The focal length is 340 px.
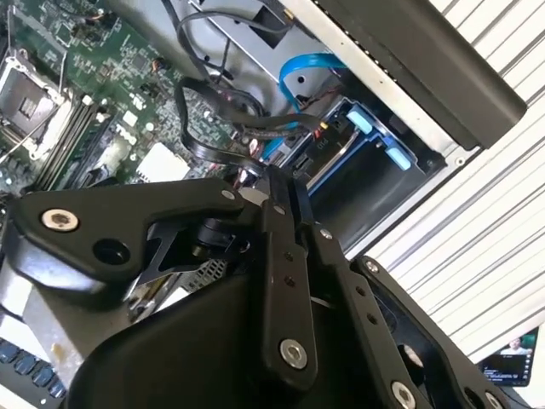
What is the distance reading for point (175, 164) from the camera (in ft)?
1.192

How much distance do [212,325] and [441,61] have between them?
168mm

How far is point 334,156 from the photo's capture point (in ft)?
0.693

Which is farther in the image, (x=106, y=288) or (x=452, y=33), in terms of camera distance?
(x=452, y=33)

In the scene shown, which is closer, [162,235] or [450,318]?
[162,235]

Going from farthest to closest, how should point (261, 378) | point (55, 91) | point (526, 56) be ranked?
point (55, 91) → point (526, 56) → point (261, 378)

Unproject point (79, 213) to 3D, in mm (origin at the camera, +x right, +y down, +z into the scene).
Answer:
(-44, 2, 77)

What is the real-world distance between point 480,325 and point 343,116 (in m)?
0.343

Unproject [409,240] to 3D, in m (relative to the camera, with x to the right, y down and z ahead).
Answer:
(0.154, 0.042, 0.375)

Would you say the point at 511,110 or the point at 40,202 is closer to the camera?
the point at 40,202

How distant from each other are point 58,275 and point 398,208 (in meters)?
0.178

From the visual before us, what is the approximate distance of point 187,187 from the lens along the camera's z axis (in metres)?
0.107

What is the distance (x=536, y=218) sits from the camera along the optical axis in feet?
1.120

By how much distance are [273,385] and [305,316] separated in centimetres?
1.9

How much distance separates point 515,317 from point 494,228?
0.119 m

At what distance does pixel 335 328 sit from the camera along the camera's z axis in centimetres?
8.8

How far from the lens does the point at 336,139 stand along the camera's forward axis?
206 millimetres

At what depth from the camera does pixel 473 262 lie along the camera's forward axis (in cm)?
36.9

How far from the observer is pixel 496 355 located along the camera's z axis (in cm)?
53.0

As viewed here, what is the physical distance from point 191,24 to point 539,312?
0.488m

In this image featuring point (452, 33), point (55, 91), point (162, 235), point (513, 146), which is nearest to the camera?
point (162, 235)

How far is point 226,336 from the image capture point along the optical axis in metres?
0.073

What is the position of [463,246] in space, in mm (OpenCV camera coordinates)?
(210, 48, 366)
